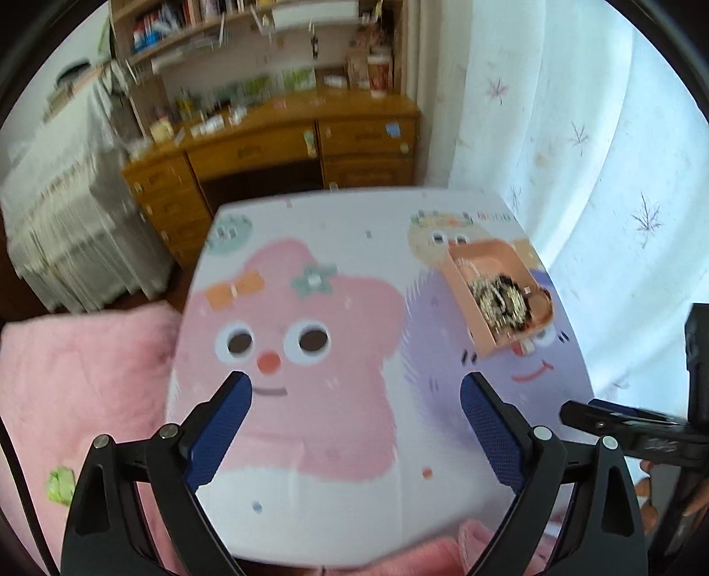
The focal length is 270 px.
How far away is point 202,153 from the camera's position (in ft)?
2.520

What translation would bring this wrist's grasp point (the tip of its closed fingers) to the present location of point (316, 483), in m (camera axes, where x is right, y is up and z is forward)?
(-0.044, -0.184, 0.140)

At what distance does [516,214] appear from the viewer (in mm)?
510

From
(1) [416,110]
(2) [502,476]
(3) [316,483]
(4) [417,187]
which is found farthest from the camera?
(4) [417,187]

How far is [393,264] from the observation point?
44.6cm

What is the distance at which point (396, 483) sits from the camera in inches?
10.52

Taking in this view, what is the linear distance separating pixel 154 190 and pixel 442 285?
3.726ft

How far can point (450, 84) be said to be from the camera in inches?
20.00

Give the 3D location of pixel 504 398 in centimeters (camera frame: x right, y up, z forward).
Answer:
(20.5, -13.3, 31.3)

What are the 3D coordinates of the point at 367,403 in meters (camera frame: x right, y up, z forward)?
(0.017, -0.130, 0.325)

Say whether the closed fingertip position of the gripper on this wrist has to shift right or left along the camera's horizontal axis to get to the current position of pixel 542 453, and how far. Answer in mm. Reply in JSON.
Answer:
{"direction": "right", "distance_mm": 57}

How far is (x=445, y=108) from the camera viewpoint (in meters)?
0.579

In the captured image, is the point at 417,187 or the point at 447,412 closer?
the point at 447,412

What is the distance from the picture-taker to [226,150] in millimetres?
782

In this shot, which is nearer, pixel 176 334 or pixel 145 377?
pixel 145 377

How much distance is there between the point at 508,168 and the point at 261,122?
2.469 feet

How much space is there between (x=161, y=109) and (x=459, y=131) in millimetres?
1327

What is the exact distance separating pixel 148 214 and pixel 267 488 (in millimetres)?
1216

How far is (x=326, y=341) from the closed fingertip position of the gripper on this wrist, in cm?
24.8

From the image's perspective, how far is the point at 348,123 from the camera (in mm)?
760

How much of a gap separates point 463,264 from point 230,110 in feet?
3.707

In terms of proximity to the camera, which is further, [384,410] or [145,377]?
[145,377]

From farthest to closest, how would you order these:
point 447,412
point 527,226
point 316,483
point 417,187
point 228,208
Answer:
point 417,187, point 228,208, point 527,226, point 447,412, point 316,483

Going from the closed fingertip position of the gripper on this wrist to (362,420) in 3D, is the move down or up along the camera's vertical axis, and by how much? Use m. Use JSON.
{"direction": "down", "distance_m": 0.113}

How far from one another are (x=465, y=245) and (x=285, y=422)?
373mm

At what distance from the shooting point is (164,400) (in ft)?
1.579

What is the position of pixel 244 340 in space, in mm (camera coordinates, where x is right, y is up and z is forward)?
(-161, -60, 380)
